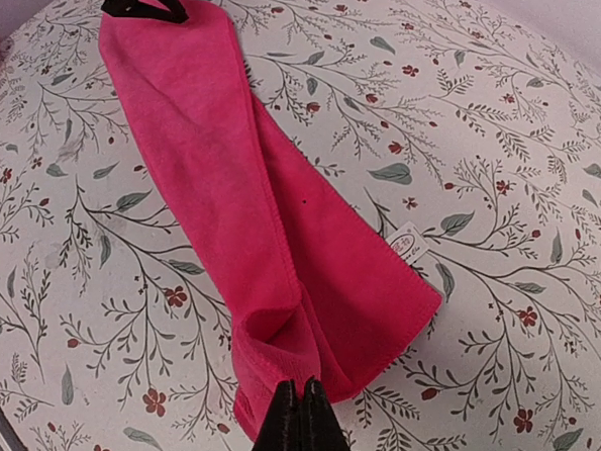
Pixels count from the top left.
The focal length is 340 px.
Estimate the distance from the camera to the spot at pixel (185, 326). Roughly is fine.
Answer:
21 cm
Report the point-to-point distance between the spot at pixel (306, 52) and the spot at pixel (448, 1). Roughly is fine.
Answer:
23 cm
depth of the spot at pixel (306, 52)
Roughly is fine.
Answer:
31 cm
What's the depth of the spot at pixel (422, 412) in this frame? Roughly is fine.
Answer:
19 cm
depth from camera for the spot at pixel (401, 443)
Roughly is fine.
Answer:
18 cm
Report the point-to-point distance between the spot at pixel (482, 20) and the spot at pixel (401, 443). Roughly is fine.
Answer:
46 cm
